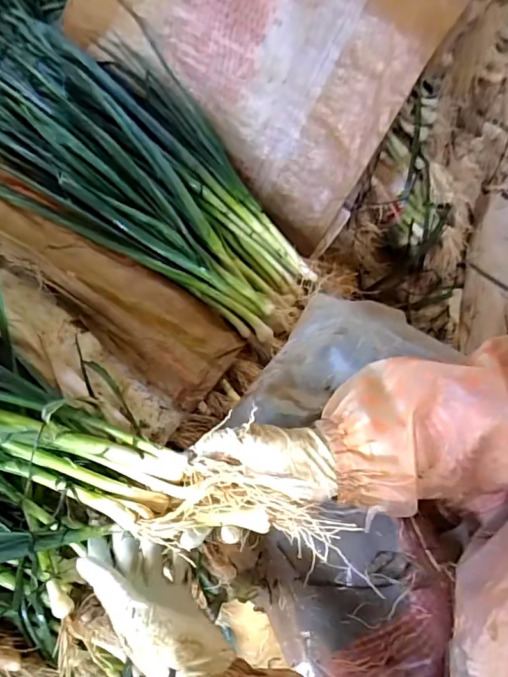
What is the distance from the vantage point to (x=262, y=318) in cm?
69.3

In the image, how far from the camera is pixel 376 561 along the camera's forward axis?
38.2 centimetres

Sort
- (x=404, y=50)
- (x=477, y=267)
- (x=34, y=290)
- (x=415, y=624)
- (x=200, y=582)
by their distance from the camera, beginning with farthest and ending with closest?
(x=477, y=267)
(x=404, y=50)
(x=34, y=290)
(x=200, y=582)
(x=415, y=624)

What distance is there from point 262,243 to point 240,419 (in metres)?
0.398

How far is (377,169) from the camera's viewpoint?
0.919 metres

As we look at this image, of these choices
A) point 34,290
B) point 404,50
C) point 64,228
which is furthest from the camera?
point 404,50

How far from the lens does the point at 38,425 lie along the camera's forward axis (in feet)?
1.144

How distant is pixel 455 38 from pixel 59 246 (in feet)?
2.192

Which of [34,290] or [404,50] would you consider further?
[404,50]

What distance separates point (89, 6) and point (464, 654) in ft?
3.365

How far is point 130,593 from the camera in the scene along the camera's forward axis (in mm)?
297

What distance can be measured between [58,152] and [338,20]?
1.389 ft

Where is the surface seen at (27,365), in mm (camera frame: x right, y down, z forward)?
(-251, 33, 499)

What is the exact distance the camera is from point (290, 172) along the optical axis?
0.857 m

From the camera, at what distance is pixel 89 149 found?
704mm

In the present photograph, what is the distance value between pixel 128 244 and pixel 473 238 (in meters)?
0.743

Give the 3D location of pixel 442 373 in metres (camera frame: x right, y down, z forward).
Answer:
(0.119, 0.031, 0.349)

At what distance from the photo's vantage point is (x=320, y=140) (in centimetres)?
83.7

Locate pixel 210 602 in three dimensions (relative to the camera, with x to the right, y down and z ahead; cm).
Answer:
(-4.6, 26.9, 44.2)

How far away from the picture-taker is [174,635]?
28.2cm

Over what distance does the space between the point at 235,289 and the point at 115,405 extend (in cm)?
24.4

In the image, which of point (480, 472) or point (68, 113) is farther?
point (68, 113)

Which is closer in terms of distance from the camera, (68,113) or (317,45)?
(68,113)
